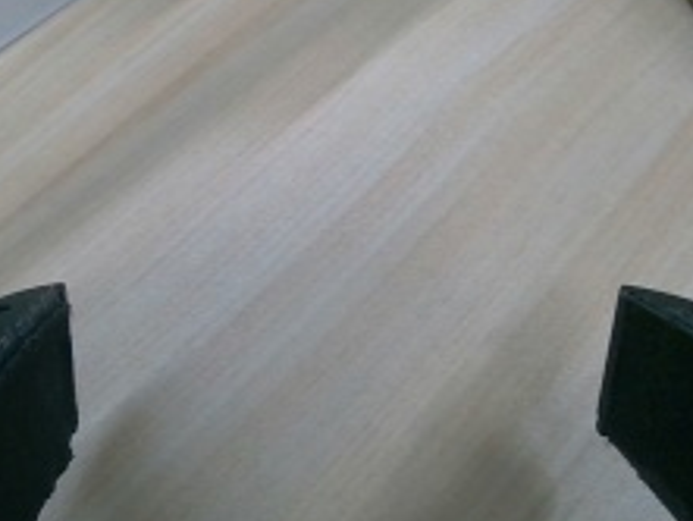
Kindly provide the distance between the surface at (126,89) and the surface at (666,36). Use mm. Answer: They're about 124 mm apart.
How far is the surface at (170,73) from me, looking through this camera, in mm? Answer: 145 mm.
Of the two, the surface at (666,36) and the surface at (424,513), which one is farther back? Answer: It's the surface at (666,36).
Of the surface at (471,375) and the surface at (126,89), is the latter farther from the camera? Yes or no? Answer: Yes.
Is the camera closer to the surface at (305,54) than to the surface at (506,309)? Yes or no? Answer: No.
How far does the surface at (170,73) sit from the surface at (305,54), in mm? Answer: approx 30 mm
